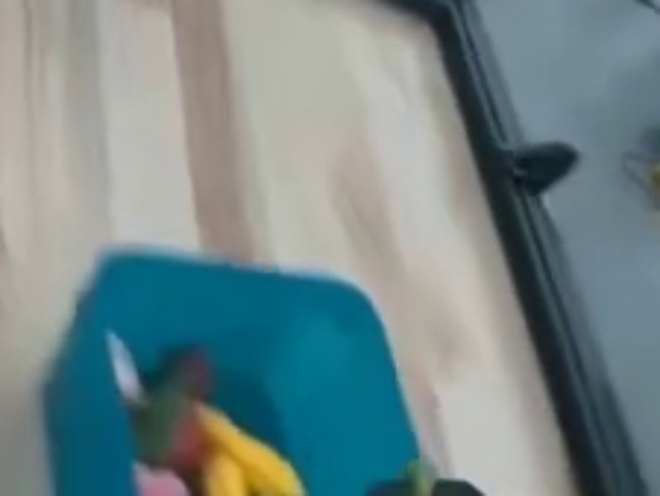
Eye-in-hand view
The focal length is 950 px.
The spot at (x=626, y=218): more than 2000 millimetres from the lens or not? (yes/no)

Yes.

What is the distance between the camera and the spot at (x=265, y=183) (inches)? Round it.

It's 20 inches away.

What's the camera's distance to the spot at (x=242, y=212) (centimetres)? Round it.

It's roughly 48 centimetres from the lens.

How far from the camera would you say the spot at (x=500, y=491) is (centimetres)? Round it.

Somewhere near 48 centimetres.

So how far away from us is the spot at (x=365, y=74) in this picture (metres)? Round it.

Estimated at 0.63 metres.

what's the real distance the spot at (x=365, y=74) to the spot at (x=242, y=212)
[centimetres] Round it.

It's about 19 centimetres.

